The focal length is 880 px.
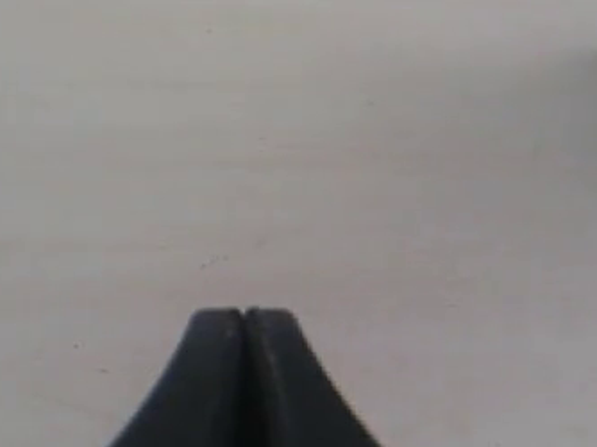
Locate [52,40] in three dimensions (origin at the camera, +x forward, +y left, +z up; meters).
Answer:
(0.524, 0.150, 0.112)

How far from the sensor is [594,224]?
410 mm

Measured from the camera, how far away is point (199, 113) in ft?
1.54

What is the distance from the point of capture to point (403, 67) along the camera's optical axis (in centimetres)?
51.0

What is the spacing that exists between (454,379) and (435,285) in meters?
0.05

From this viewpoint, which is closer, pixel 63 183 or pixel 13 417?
pixel 13 417

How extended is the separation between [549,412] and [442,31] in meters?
0.28

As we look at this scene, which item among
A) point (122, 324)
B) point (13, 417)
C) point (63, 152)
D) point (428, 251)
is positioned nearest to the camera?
point (13, 417)

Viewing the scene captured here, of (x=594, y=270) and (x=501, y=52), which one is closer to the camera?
(x=594, y=270)

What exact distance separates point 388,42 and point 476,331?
23.2cm

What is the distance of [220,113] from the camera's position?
46.9cm

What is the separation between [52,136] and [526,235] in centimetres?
23.9

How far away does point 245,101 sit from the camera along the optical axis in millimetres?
478

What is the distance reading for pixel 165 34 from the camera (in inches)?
20.99

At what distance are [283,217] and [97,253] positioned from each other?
8.6 cm

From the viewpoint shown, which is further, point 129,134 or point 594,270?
point 129,134

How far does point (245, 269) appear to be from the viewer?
379mm

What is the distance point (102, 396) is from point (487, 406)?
13.9 cm

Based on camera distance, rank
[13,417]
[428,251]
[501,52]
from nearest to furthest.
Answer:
1. [13,417]
2. [428,251]
3. [501,52]

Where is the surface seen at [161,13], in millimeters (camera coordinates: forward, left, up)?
(553, 88, 135)

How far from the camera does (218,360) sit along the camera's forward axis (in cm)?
10.1

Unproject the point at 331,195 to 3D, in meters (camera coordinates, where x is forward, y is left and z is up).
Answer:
(0.418, -0.016, 0.013)

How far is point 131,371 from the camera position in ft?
1.10
